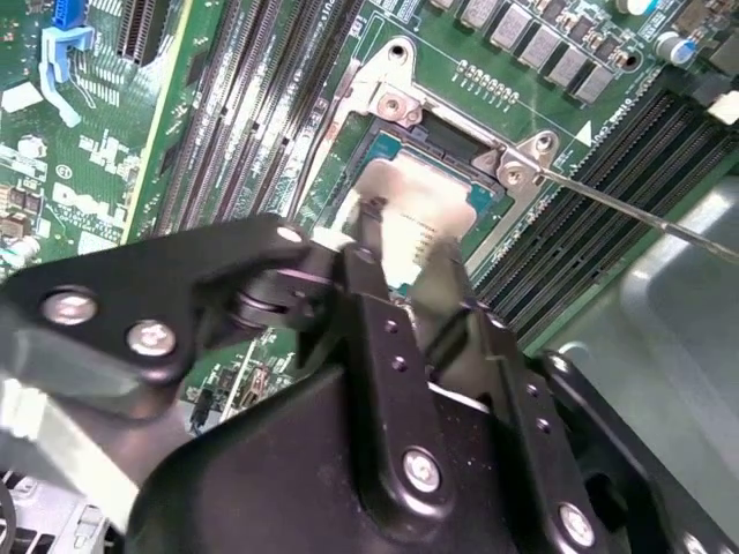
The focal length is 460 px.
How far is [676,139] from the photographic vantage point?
0.147m

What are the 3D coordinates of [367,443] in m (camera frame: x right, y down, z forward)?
(0.000, 0.024, 0.066)

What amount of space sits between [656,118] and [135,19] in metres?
0.156

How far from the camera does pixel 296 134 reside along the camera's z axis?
147mm

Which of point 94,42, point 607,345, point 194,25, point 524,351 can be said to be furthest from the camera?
point 524,351

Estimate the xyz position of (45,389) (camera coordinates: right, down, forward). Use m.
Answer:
(-0.043, 0.015, 0.061)

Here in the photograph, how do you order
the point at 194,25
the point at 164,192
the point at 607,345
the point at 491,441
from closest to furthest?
1. the point at 491,441
2. the point at 194,25
3. the point at 164,192
4. the point at 607,345

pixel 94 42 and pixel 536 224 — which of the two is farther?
pixel 536 224

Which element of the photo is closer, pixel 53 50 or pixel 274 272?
pixel 274 272

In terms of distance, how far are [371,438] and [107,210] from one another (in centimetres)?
14.6

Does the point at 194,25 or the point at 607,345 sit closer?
the point at 194,25

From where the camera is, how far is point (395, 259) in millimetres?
167

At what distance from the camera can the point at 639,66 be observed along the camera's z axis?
136 mm

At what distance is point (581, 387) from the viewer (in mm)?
111

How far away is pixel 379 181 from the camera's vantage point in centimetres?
14.8

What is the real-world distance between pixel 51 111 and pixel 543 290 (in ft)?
0.608

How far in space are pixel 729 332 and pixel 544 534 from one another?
119 millimetres

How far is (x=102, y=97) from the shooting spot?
142 mm

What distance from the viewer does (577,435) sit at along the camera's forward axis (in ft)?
0.345

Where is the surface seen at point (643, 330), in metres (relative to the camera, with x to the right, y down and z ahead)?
(0.102, 0.021, 0.167)

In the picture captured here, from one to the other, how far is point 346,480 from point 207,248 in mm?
52

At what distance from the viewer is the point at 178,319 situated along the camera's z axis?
0.234 ft

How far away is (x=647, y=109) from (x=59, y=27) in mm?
169
